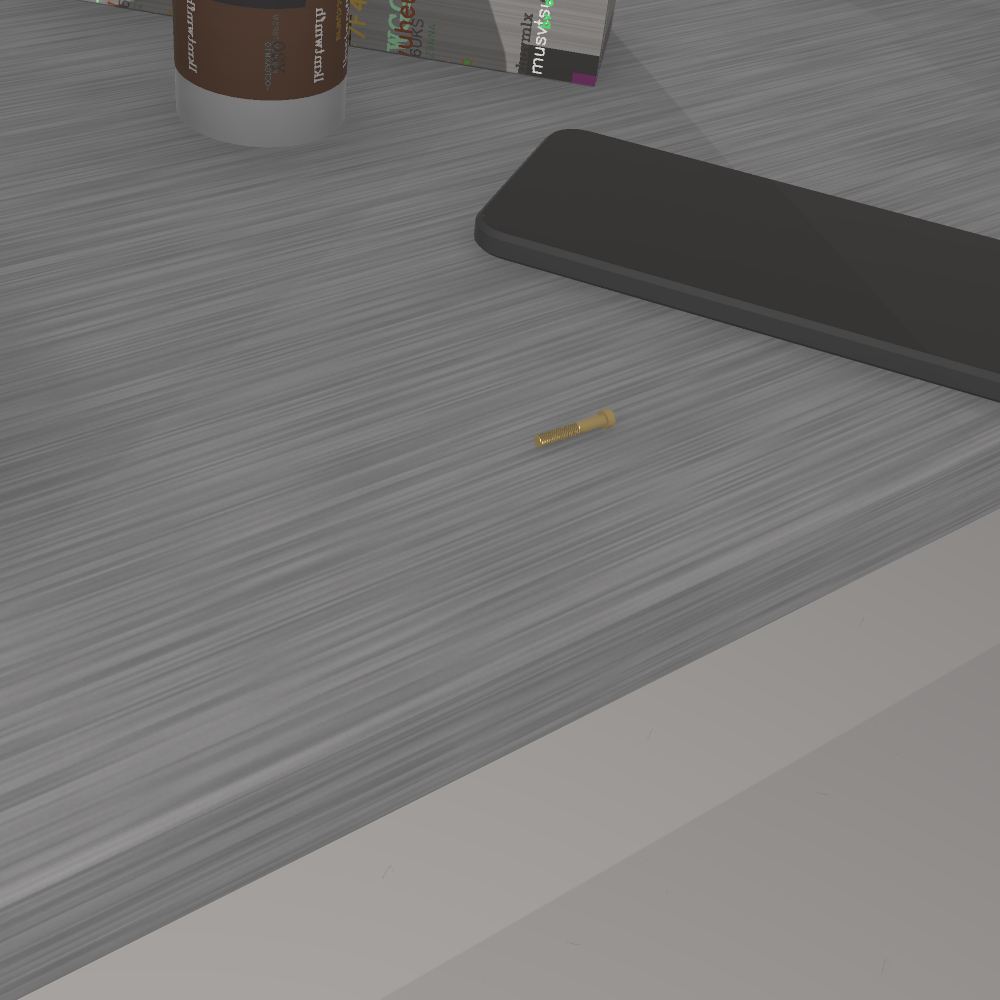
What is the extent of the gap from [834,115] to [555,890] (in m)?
0.958

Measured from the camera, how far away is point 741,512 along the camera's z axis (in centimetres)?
33.3

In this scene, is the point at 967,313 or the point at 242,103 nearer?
the point at 967,313

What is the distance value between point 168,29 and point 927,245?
26.5 cm

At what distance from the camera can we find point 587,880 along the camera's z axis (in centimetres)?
134.6

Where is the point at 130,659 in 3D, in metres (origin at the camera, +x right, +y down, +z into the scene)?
(-0.069, 0.030, 0.279)

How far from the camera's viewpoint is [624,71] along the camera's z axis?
0.520 metres

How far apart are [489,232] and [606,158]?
0.061 metres

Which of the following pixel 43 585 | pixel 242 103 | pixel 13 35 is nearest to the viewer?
pixel 43 585

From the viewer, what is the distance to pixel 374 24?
0.504m

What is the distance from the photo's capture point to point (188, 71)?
1.443 ft

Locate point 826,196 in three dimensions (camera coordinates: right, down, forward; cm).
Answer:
(9.7, -9.0, 44.2)

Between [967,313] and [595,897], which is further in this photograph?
[595,897]

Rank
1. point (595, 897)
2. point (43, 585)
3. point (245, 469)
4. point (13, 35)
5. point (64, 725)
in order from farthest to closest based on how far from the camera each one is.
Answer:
point (595, 897), point (13, 35), point (245, 469), point (43, 585), point (64, 725)

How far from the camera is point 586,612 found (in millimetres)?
302

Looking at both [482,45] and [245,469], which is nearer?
[245,469]

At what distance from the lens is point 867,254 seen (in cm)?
41.6

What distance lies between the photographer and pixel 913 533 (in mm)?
367

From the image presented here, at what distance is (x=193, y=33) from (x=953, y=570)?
4.830 feet

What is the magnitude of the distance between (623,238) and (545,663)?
0.156m

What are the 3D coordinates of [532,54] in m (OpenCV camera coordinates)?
(0.011, -0.151, 0.502)

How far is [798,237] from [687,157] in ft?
0.171

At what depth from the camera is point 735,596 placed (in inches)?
12.94
